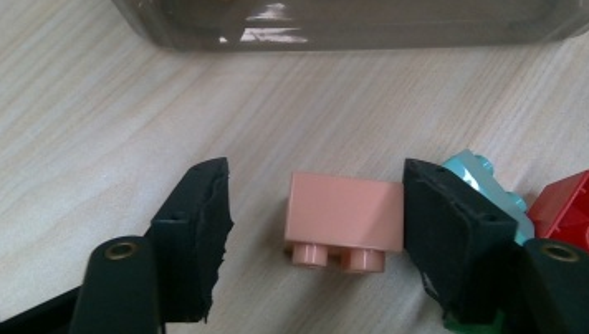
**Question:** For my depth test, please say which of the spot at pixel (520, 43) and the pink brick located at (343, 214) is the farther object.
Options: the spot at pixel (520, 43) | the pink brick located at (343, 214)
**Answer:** the spot at pixel (520, 43)

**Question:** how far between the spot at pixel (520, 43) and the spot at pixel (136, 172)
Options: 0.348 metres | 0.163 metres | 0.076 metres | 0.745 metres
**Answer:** 0.163 metres

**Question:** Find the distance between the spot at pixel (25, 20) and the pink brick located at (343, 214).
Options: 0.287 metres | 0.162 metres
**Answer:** 0.162 metres

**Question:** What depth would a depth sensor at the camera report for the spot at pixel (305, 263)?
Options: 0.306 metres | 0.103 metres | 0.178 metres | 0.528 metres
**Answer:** 0.103 metres

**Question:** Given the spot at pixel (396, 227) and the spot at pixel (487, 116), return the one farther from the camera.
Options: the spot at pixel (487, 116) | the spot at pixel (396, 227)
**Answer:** the spot at pixel (487, 116)

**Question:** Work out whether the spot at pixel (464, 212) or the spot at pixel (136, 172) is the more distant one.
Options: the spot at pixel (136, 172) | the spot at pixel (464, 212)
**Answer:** the spot at pixel (136, 172)

